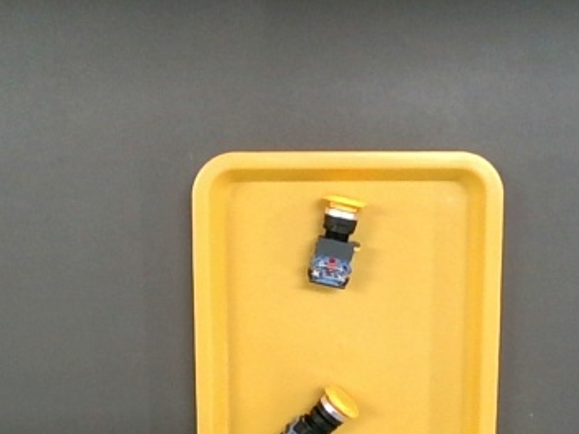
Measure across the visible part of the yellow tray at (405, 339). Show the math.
Actual size ≈ 26.2 cm
Opposite edges: (196, 339), (497, 339)
Size in the image = 497 − 196 = 301 px
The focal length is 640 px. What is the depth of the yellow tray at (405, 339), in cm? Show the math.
Depth = focal length × actual size ÷ size in the image = 640 × 26.2 ÷ 301 = 55.7 cm
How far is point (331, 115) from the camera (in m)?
0.562
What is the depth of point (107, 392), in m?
0.600
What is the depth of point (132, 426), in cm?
60.2
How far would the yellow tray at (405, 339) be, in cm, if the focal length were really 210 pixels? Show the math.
Depth = focal length × actual size ÷ size in the image = 210 × 26.2 ÷ 301 = 18.3 cm
